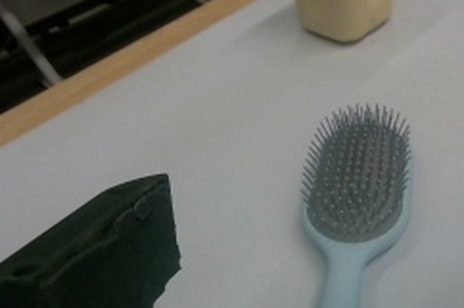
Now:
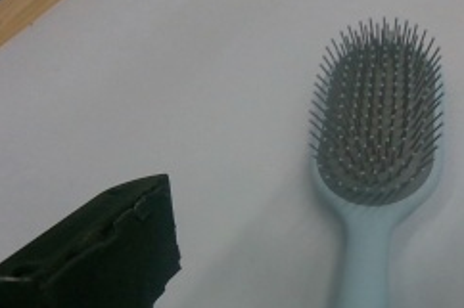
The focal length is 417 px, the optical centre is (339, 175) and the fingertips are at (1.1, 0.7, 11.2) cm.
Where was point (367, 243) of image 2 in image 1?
[344, 271]
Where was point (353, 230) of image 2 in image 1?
[333, 260]
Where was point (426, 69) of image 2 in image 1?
[398, 139]
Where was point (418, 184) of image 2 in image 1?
[388, 224]
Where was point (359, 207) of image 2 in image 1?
[339, 244]
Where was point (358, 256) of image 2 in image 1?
[335, 279]
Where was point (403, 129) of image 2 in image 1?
[377, 180]
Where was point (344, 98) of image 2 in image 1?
[331, 157]
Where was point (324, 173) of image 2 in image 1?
[311, 212]
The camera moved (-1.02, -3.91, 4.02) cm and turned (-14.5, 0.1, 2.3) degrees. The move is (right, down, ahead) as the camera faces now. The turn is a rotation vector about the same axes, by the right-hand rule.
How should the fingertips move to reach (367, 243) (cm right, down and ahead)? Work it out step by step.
Match in image 1: (344, 271)
Lens distortion: small
With the camera's turn undone = (344, 271) rotated by (14.5, -0.1, -2.3) degrees = (345, 164)
Parallax in y = 164 − 243 = -79 px
Pixels from centre = 164 − 175 = -11 px
Depth = (focal length × move down − pixels from centre × move ahead) ÷ parallax = (417 × (-3.91) − (-11) × 4.02) ÷ (-79) = (-1630.47 − (-44.22)) ÷ (-79) = -1586.25 ÷ (-79) = 20.1 cm
Right of the camera = (x − centre x) × depth ÷ focal length = (367 − 339) × 20.1 ÷ 417 = 1.3 cm
Down from the camera = (y − centre y) × depth ÷ focal length = (243 − 175) × 20.1 ÷ 417 = 3.3 cm
Offset = (right, down, depth) − fingertips = (1.3, 3.3, 20.1) − (1.1, 0.7, 11.2) = (0.2, 2.6, 8.9) cm
Between the fingers? no
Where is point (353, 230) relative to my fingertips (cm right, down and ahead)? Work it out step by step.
Match in image 1: (333, 260)
Lens distortion: small
With the camera's turn undone = (333, 260) rotated by (14.5, -0.1, -2.3) degrees = (334, 154)
Parallax in y = 154 − 230 = -76 px
Pixels from centre = 154 − 175 = -21 px
Depth = (focal length × move down − pixels from centre × move ahead) ÷ parallax = (417 × (-3.91) − (-21) × 4.02) ÷ (-76) = (-1630.47 − (-84.42)) ÷ (-76) = -1546.05 ÷ (-76) = 20.3 cm
Right of the camera = (x − centre x) × depth ÷ focal length = (353 − 339) × 20.3 ÷ 417 = 0.7 cm
Down from the camera = (y − centre y) × depth ÷ focal length = (230 − 175) × 20.3 ÷ 417 = 2.7 cm
Offset = (right, down, depth) − fingertips = (0.7, 2.7, 20.3) − (1.1, 0.7, 11.2) = (-0.4, 2.0, 9.1) cm
Between the fingers? no
